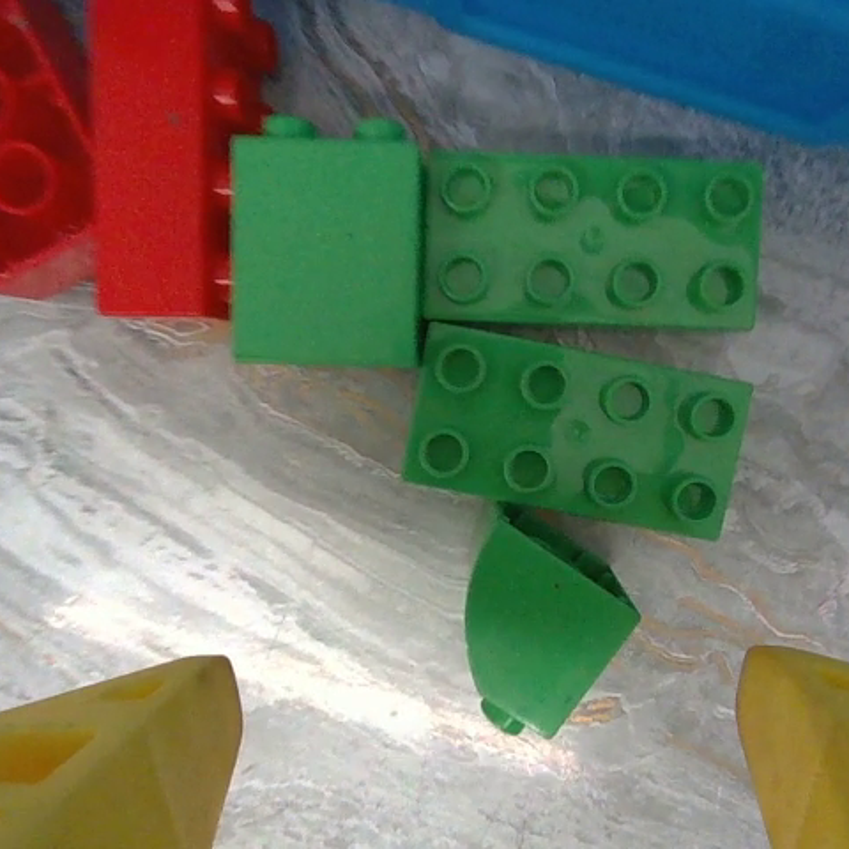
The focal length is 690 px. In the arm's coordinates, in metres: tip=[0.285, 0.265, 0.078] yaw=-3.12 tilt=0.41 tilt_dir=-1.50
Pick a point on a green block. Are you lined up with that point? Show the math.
Green block: at (324, 252)
Where the gripper would land: (492, 619)
Offset right in the image ≈ -0.028 m
Offset up in the image ≈ 0.065 m
Image right, in the arm's axes = (cos(yaw), sin(yaw)) = (cos(-3.12), sin(-3.12)) = (-1.000, -0.022)
Image up, in the arm's axes = (-sin(yaw), cos(yaw)) = (0.022, -1.000)
Move = offset right · image right + offset up · image up = -0.028 · (-1.000, -0.022) + 0.065 · (0.022, -1.000) = (0.029, -0.064) m
Goal = tip + move = (0.285, 0.265) + (0.029, -0.064) = (0.314, 0.201) m
Distance to move = √(0.029² + (-0.064)²) = 0.070 m
Lined up (within 0.02 m)? 0.070 ≥ 0.02, so no
